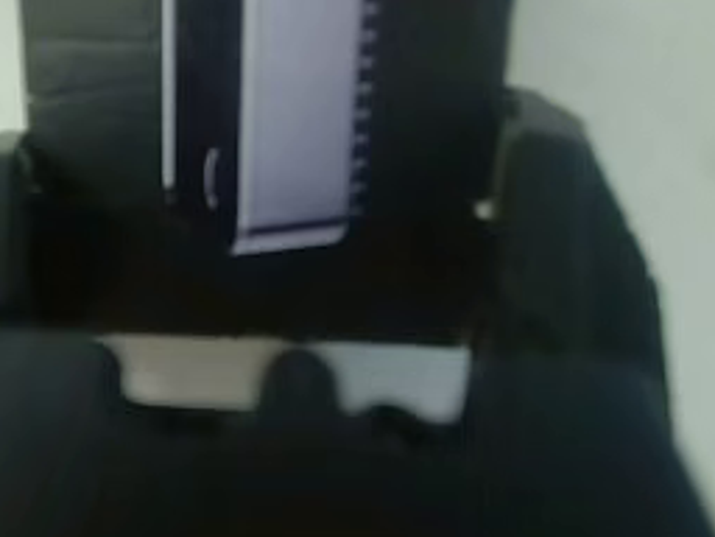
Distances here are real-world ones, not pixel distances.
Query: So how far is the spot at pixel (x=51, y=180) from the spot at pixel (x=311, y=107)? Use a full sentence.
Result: The vector from the spot at pixel (x=51, y=180) to the spot at pixel (x=311, y=107) has a length of 1.2in.
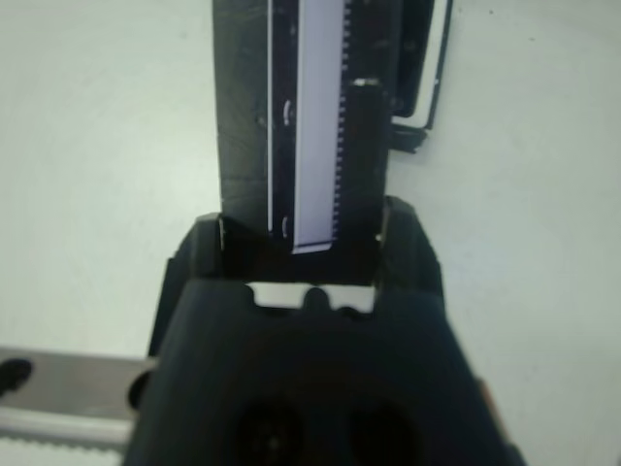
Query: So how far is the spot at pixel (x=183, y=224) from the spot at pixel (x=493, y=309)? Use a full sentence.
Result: The vector from the spot at pixel (x=183, y=224) to the spot at pixel (x=493, y=309) has a length of 7.2in.
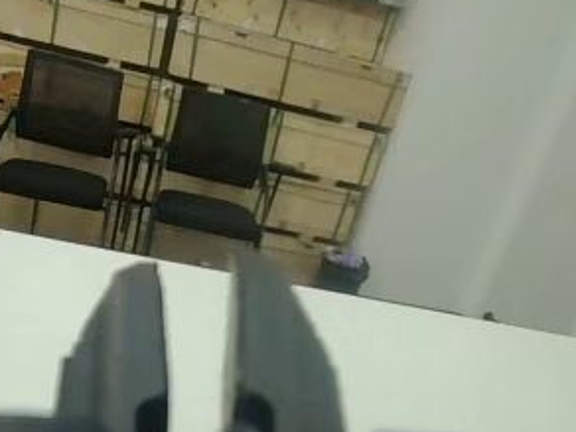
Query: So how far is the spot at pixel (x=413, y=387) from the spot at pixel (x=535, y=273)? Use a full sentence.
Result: The vector from the spot at pixel (x=413, y=387) to the spot at pixel (x=535, y=273) has a length of 105.4in.
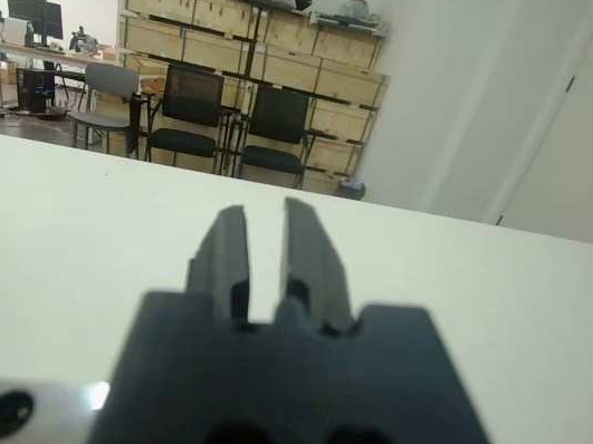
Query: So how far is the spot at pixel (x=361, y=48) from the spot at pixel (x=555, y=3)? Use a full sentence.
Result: The vector from the spot at pixel (x=361, y=48) to the spot at pixel (x=555, y=3) has a length of 51.4in.
